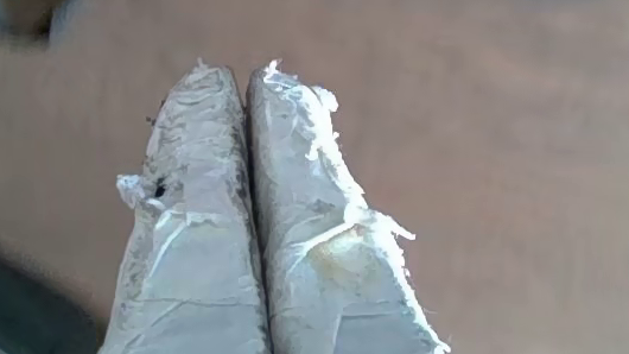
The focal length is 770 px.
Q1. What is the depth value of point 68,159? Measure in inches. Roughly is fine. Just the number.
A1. 26

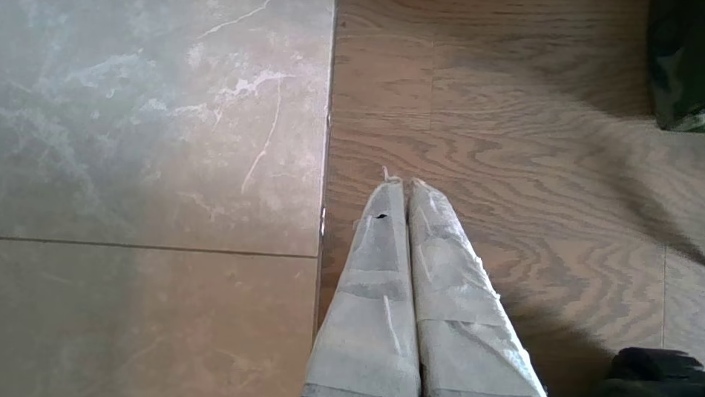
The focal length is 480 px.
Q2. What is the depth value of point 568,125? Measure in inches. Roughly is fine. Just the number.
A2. 25

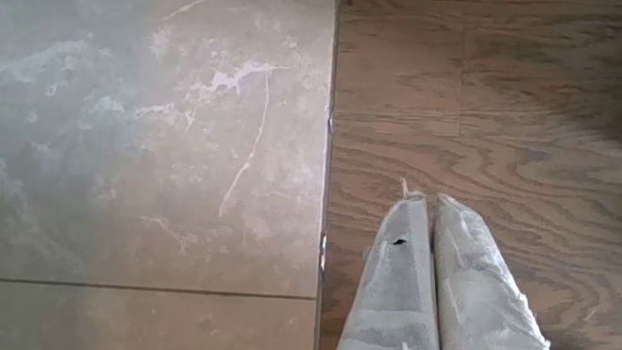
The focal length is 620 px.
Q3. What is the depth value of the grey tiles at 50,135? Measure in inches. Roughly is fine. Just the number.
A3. 25

